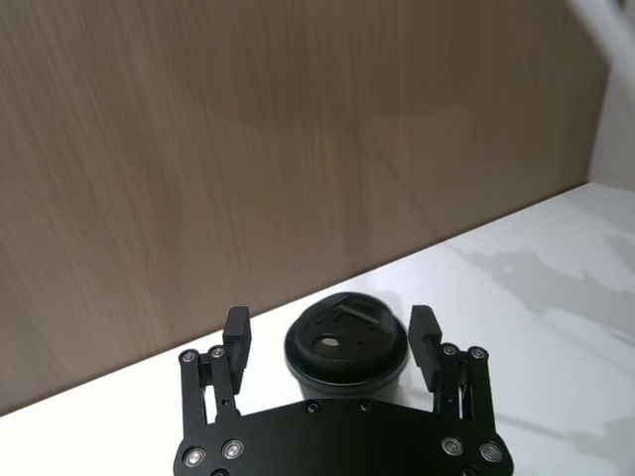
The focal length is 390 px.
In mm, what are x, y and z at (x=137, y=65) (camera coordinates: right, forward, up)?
(-146, 313, 143)

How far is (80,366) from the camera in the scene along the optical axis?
1.263 ft

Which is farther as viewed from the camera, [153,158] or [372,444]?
[153,158]

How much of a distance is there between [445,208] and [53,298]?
476 millimetres

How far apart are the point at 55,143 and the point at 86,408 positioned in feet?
0.796

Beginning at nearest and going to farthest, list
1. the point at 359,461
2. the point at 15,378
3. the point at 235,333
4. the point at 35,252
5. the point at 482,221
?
the point at 359,461, the point at 235,333, the point at 35,252, the point at 15,378, the point at 482,221

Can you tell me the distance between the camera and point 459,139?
51.7 centimetres

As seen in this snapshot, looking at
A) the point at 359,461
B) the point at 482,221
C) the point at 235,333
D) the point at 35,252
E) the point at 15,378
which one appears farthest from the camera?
the point at 482,221

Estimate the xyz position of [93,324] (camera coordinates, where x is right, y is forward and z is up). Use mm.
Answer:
(-216, 375, -79)

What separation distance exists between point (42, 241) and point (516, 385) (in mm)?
428

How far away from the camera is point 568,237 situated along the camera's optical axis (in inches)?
21.73

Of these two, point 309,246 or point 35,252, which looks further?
point 309,246

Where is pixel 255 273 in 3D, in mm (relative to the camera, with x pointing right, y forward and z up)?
(-70, 440, -34)

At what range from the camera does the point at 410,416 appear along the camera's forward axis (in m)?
0.105

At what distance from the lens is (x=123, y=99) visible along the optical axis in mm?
317

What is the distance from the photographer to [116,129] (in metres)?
0.323

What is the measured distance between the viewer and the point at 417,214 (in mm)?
529

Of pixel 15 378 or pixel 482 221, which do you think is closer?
pixel 15 378

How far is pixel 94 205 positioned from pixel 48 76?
0.104m

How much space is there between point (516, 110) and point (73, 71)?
53.8 centimetres

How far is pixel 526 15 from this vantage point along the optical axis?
1.641ft

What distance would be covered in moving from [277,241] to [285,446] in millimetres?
346

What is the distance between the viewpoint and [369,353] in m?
0.225
